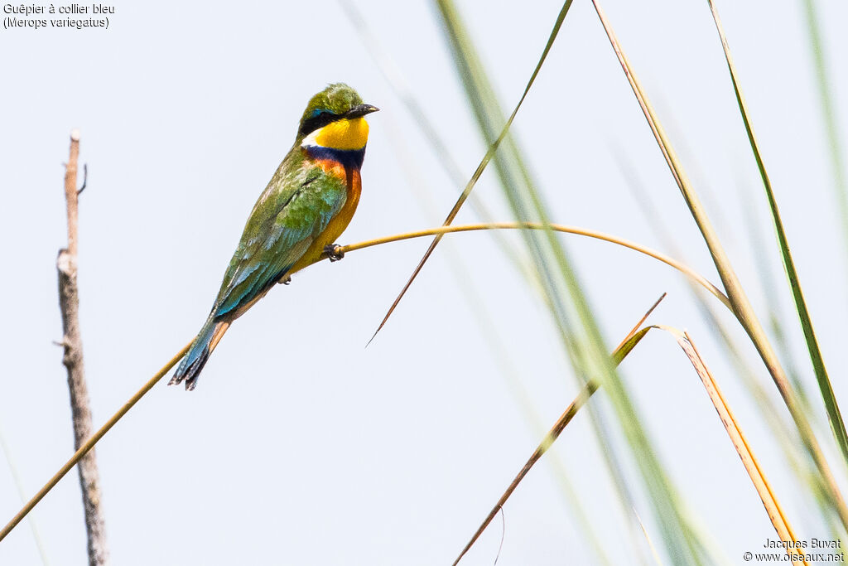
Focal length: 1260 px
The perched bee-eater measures 0.042 metres across.
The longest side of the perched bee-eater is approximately 0.162 metres.
